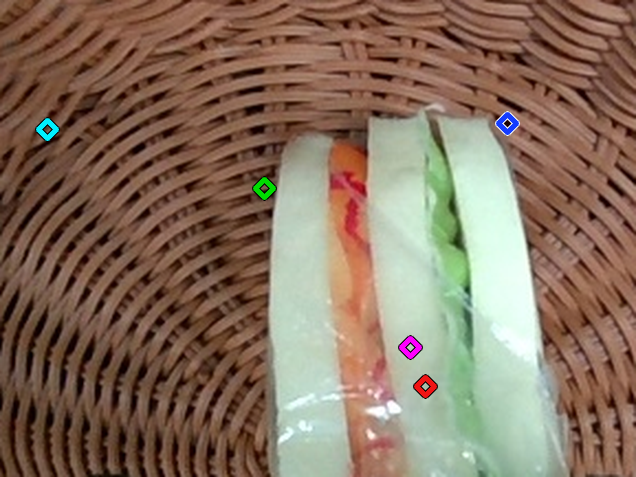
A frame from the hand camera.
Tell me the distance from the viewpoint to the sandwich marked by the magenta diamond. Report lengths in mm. roughly 160 millimetres
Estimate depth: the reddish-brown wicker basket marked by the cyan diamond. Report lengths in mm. roughly 218 millimetres
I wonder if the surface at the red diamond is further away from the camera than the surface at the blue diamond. no
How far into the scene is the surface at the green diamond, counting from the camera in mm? roughly 211 millimetres
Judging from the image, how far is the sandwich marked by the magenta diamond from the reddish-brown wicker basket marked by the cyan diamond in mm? roughly 112 millimetres
